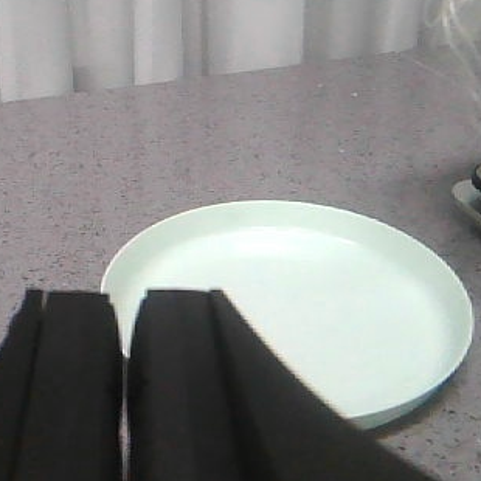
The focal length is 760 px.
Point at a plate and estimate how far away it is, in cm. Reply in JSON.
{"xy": [363, 312], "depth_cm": 39.7}
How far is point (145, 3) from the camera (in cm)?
71.2
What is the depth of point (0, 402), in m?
0.08
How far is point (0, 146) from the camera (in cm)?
62.3
